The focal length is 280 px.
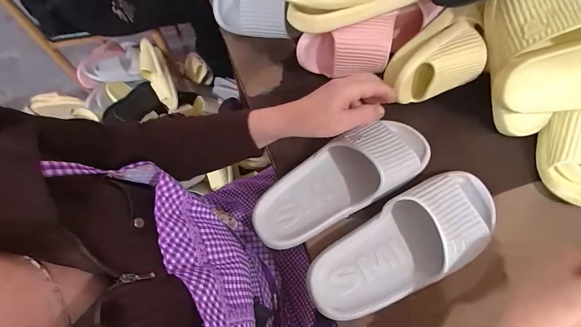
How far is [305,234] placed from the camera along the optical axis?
36.7 centimetres

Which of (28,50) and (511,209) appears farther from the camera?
(28,50)

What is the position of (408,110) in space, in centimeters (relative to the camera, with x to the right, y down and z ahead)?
(18.9, -8.5, 45.1)

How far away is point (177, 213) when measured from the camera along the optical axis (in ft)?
0.917

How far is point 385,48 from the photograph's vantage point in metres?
0.404

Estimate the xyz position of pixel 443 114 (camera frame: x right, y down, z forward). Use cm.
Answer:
(25.1, -8.0, 46.4)

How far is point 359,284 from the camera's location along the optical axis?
34.9cm

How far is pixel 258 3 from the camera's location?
45.9cm

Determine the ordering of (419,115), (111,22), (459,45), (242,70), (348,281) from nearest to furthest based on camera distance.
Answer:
1. (348,281)
2. (459,45)
3. (419,115)
4. (242,70)
5. (111,22)

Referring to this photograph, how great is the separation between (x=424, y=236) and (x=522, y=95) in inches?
9.24

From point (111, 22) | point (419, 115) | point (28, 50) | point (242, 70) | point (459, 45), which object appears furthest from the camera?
point (28, 50)

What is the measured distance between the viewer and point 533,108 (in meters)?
0.394

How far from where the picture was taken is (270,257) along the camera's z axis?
0.539 metres

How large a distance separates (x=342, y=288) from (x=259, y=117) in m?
0.234

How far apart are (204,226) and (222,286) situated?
7.1cm

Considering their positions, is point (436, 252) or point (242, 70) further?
point (242, 70)

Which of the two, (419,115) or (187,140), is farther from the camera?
(419,115)

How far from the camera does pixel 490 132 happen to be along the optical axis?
460mm

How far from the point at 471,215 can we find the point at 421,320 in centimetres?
14.2

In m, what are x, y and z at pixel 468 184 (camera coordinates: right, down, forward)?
(0.252, 0.030, 0.399)

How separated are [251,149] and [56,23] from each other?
1.016 metres

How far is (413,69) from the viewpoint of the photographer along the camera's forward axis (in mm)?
392

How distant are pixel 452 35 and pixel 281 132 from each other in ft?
0.928
